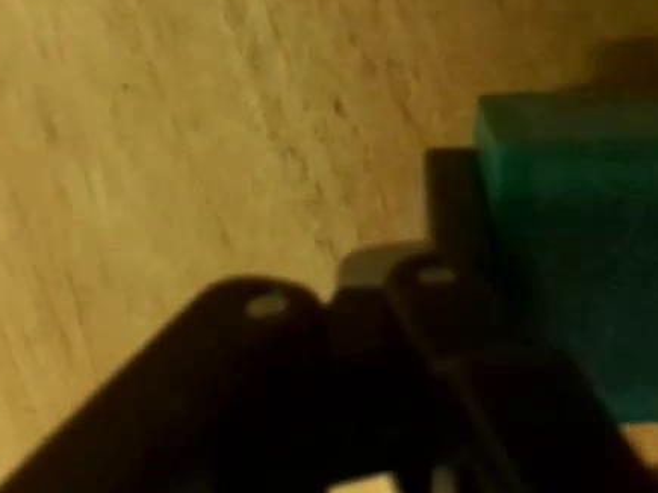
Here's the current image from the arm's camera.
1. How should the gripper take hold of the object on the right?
Grip it gently by opposite flat sides
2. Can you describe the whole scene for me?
A dark gripper reaches up from the bottom of the frame over a tan, wood-grained surface. A green, box-shaped object sits at the right edge, partly cut off by the frame. The picture is blurry and dimly lit with a warm tint.
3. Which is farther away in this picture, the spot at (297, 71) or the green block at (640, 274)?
spot at (297, 71)
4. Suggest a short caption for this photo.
Gripper close-up over a wooden surface
